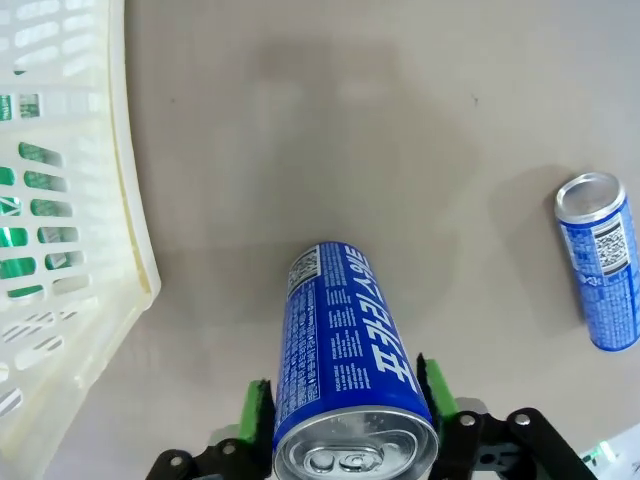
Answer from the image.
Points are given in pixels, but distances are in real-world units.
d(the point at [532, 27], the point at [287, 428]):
0.261 m
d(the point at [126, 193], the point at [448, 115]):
0.189 m
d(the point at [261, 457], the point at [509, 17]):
0.262 m
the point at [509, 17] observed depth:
0.173 m
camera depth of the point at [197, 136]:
0.185 m
